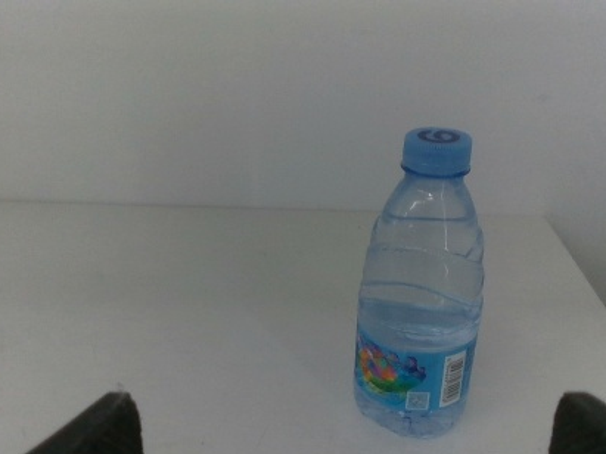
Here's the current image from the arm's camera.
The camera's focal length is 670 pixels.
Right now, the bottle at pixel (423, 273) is 21.4 centimeters from the gripper tips.
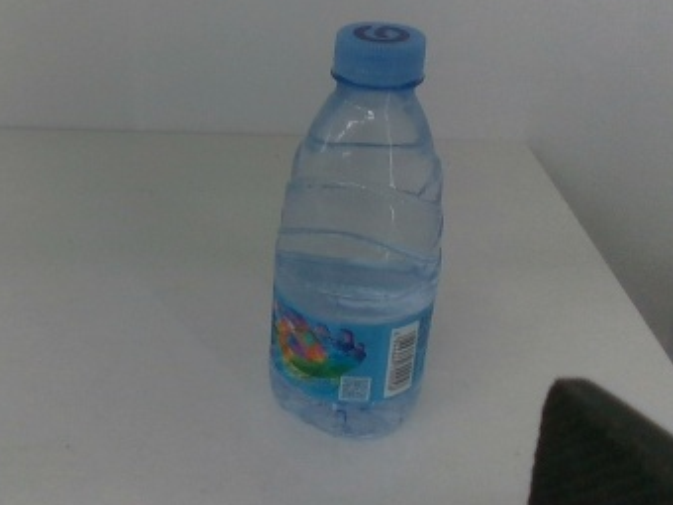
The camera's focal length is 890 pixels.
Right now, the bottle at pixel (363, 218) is 21.5 centimeters from the gripper tips.
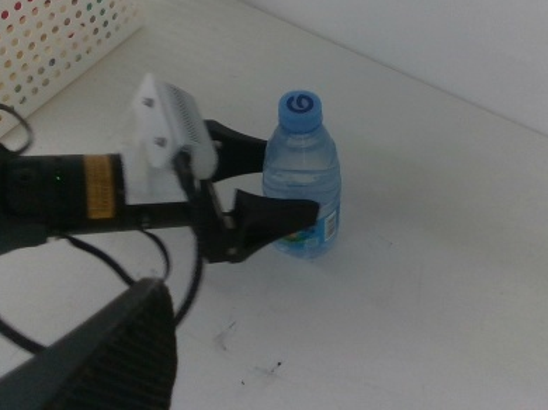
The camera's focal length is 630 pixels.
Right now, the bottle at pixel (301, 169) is 35.1 centimeters from the gripper tips.
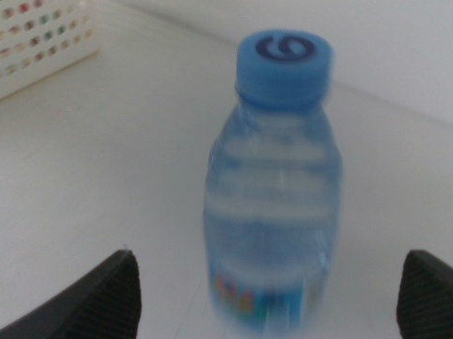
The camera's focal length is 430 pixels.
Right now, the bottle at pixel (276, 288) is 9.4 centimeters from the gripper tips.
